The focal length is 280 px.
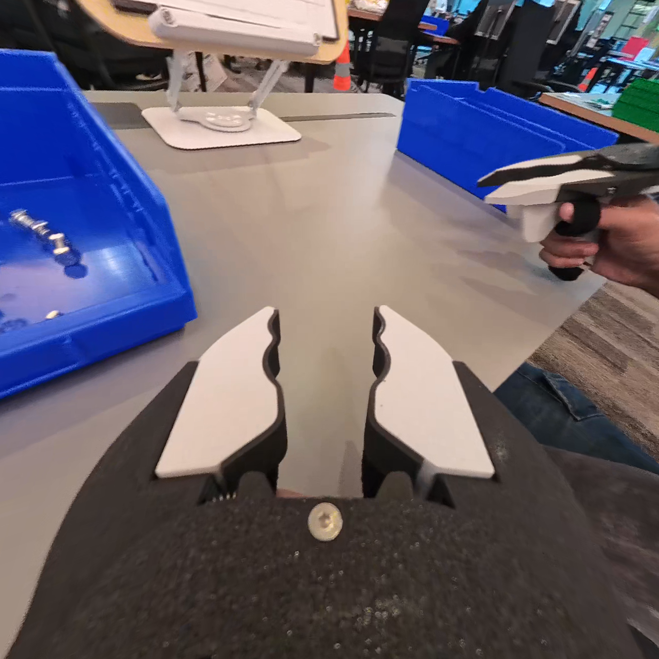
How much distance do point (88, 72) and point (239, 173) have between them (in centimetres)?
159.4

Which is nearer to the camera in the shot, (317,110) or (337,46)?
(337,46)

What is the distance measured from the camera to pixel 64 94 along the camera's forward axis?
0.877 feet

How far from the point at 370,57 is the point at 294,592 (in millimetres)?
3356

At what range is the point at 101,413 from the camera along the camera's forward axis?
0.167 meters

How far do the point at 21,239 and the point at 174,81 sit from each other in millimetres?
311

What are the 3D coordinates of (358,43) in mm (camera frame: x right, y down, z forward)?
(257, -2561, 2478)

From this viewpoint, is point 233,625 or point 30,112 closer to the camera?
point 233,625

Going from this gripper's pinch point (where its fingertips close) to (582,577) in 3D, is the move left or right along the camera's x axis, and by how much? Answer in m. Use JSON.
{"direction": "right", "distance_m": 0.043}

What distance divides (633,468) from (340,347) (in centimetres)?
26.9

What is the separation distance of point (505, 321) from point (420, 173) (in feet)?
1.103

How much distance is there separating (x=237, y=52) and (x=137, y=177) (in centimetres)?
33.0

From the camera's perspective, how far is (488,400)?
7.8 centimetres

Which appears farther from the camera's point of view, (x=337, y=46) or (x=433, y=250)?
(x=337, y=46)

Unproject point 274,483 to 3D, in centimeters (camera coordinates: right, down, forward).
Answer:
(-3.1, 8.7, 15.6)

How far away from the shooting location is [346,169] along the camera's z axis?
0.448 meters

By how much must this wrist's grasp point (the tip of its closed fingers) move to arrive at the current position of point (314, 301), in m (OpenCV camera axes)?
(-0.013, -0.016, 0.109)

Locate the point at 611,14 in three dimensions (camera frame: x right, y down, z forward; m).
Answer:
(3.225, -3.606, 3.163)

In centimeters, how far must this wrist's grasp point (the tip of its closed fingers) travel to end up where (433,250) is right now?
24.9

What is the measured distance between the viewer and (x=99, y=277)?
0.229m

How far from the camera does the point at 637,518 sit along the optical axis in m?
0.194

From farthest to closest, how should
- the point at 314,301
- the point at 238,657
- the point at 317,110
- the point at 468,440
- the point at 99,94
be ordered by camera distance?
the point at 317,110, the point at 99,94, the point at 314,301, the point at 468,440, the point at 238,657

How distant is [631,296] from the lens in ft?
5.407

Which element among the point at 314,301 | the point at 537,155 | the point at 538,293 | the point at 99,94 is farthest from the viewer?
the point at 99,94

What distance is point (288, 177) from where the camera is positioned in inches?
15.69

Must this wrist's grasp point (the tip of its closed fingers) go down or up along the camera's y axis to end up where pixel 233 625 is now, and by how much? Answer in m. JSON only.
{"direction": "down", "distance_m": 0.051}

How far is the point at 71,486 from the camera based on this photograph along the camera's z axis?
14.3 cm
